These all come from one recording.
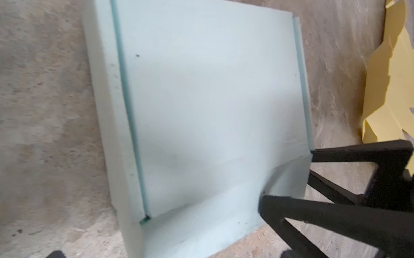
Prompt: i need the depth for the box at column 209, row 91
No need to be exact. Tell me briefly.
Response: The depth is 0.13 m.

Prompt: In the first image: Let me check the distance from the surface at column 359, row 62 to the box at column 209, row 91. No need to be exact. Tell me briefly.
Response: Somewhere around 0.33 m.

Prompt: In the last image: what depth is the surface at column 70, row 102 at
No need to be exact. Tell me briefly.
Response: Approximately 0.12 m.

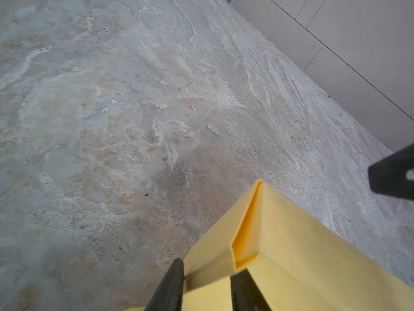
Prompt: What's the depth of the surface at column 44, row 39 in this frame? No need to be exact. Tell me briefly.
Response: 0.22 m or so.

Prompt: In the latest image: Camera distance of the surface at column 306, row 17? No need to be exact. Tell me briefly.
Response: The surface at column 306, row 17 sits about 0.45 m away.

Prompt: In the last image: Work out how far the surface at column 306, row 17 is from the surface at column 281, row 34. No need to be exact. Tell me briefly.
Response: Just about 0.06 m.

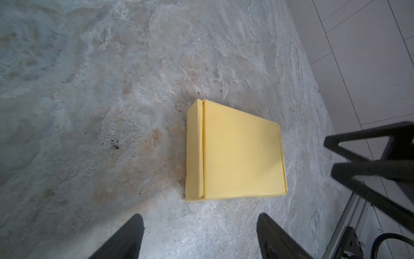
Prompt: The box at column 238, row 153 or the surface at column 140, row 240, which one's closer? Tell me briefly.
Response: That's the surface at column 140, row 240.

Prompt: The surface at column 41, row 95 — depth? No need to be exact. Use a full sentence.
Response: The camera is 0.13 m from the surface at column 41, row 95.

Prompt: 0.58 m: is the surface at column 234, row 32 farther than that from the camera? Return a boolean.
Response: false

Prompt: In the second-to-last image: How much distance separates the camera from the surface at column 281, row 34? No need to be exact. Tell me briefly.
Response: Roughly 0.50 m from the viewpoint.

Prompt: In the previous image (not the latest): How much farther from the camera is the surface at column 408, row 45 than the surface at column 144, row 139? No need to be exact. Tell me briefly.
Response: Around 0.16 m deeper.

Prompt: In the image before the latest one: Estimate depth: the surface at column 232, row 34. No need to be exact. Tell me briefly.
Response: It's about 0.41 m away.

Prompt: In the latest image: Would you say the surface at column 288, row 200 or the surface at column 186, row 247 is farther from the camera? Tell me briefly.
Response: Looks like the surface at column 288, row 200.

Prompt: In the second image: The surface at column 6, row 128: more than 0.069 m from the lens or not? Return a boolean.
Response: true

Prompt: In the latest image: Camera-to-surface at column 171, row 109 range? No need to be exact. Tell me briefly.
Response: The depth is 0.19 m.

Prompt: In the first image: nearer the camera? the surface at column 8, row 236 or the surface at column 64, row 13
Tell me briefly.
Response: Going with the surface at column 8, row 236.

